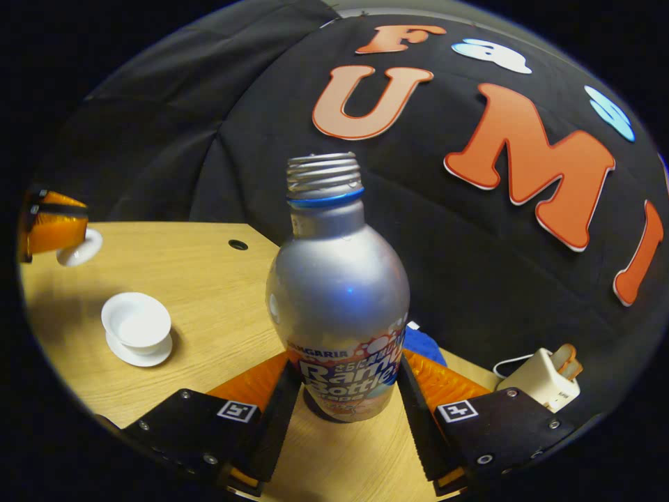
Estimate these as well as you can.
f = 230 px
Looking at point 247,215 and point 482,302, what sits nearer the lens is point 482,302.
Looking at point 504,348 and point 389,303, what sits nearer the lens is point 389,303.
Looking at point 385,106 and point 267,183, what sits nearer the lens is point 385,106.
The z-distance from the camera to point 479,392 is 66 mm.
